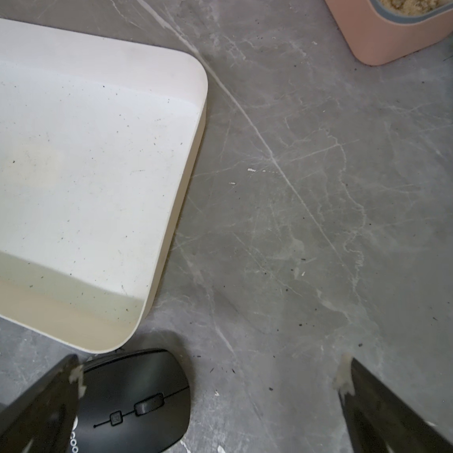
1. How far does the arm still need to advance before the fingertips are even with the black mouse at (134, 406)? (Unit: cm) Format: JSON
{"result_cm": 3.3}
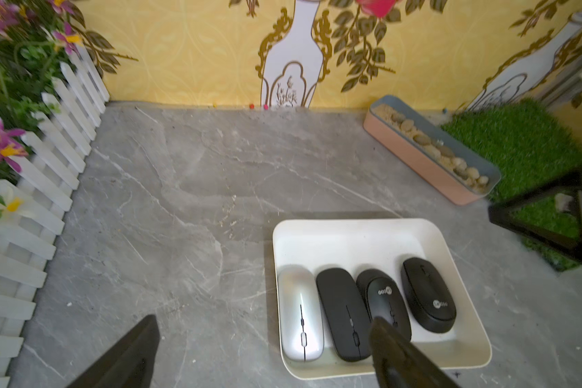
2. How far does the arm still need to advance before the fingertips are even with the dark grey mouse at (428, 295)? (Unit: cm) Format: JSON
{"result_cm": 16.8}
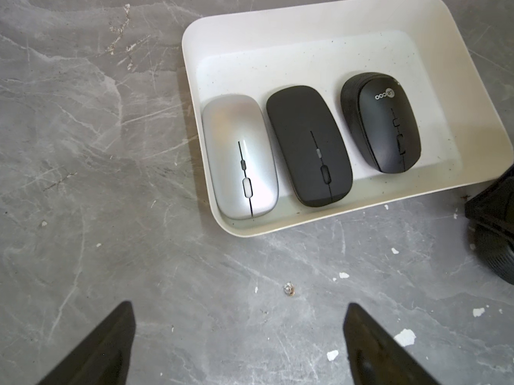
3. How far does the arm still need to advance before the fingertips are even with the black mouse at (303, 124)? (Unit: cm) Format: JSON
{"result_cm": 16.7}
